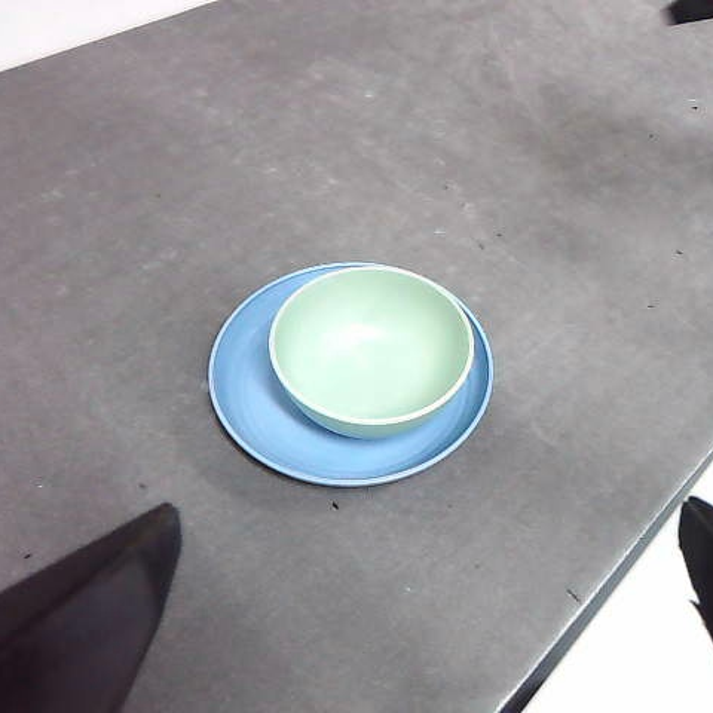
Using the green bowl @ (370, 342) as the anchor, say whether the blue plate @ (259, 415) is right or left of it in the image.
left
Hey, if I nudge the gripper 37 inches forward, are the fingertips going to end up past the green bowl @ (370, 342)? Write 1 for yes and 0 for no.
1
